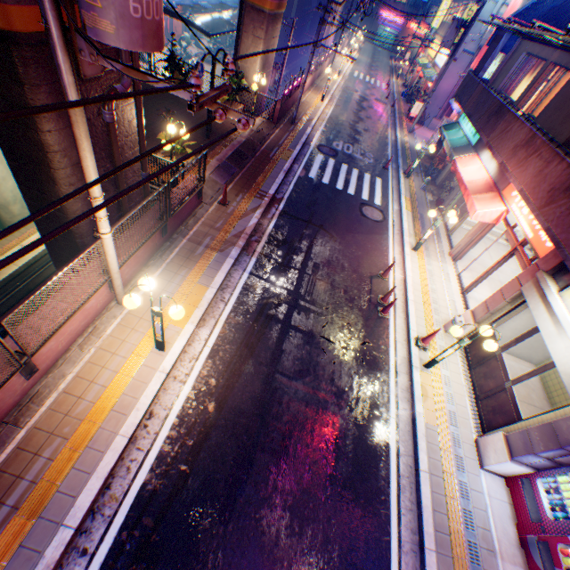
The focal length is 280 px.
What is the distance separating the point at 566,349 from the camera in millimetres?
6160

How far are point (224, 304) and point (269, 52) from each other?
588 centimetres

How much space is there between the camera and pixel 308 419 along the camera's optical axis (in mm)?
6859

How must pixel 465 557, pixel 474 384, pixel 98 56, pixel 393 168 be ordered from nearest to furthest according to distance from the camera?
pixel 98 56
pixel 465 557
pixel 474 384
pixel 393 168

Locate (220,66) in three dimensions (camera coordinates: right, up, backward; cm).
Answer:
(-939, 3179, -4144)

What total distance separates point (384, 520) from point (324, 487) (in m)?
1.39

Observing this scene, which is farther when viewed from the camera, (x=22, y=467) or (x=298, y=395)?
(x=298, y=395)

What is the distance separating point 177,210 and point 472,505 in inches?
412

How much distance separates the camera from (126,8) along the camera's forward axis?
9.02 feet

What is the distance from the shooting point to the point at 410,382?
8.28m

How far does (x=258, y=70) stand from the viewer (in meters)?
15.9

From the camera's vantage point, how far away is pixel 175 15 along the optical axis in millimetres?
24375

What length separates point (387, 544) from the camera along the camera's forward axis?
5723mm

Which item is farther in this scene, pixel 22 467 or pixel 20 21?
pixel 22 467

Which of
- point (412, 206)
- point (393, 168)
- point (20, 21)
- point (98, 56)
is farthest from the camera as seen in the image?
point (393, 168)

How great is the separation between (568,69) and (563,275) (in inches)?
336

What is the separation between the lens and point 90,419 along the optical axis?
18.1 feet

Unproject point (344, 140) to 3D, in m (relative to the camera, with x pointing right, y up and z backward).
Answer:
(4.08, 9.96, -19.61)

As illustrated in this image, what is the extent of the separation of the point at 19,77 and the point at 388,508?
10831 millimetres

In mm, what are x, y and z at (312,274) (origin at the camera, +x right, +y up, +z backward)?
(966, 364, -10133)

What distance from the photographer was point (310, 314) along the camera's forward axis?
29.3 feet

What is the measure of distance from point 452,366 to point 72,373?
10154mm
